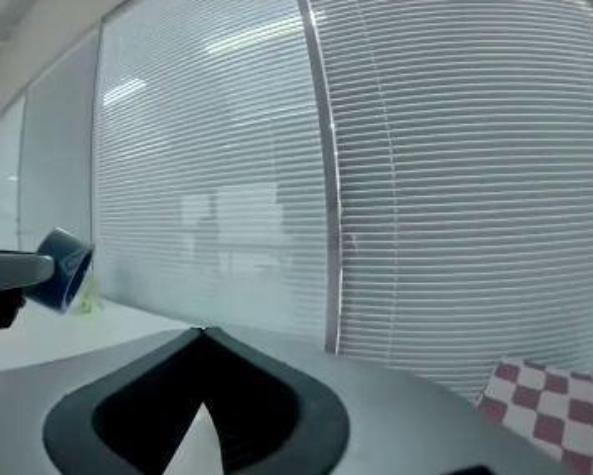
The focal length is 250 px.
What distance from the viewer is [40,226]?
3.289ft

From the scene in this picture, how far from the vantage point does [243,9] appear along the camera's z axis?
2.186 feet

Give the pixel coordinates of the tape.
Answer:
[64, 268]

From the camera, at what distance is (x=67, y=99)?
2.830ft

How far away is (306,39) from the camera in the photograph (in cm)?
65.5

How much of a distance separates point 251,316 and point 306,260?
255 mm

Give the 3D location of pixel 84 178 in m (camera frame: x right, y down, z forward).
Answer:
(-0.973, -0.258, 0.875)

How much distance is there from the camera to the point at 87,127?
845 mm

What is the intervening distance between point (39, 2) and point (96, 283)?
2.681 m

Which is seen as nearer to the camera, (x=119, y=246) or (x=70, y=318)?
(x=70, y=318)

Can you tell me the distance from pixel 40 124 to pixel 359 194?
183.4 centimetres

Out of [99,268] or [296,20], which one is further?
[99,268]

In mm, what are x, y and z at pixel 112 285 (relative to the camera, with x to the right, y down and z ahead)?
(-774, 238, 906)

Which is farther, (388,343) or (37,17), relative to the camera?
(37,17)

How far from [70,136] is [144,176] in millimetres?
629

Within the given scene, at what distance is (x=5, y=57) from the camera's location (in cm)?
103.8

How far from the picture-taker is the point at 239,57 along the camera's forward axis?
2.281ft

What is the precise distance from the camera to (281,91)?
691 millimetres
